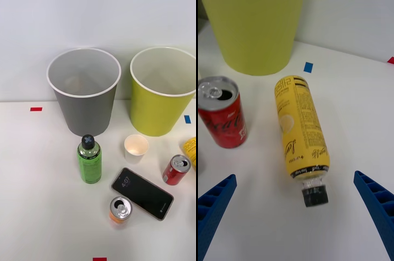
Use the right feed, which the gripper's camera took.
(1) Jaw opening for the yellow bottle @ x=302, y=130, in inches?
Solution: Roughly 2.3 in
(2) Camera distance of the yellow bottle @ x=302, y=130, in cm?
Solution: Roughly 22.0 cm
